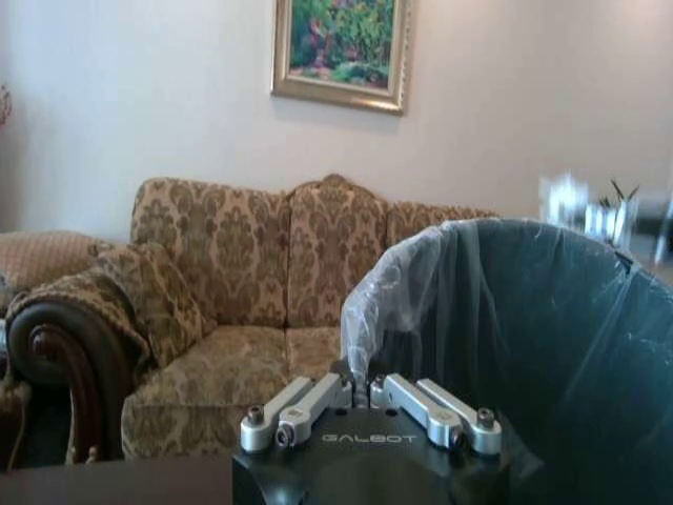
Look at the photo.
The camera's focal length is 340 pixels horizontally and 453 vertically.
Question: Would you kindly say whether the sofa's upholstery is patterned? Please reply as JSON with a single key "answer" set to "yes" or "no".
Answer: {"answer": "yes"}

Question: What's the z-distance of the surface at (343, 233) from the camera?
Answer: The distance between the lens and the surface at (343, 233) is 184 cm.

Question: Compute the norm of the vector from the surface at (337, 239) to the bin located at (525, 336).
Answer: The surface at (337, 239) and the bin located at (525, 336) sit about 154 cm from each other.

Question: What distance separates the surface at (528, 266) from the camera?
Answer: In this image, the depth of the surface at (528, 266) is roughly 30 cm.

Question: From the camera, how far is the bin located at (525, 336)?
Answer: The bin located at (525, 336) appears at a camera distance of 30 cm.

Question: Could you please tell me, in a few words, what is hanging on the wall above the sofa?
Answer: A gold-framed painting

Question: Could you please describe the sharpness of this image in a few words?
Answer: Somewhat soft and slightly blurry

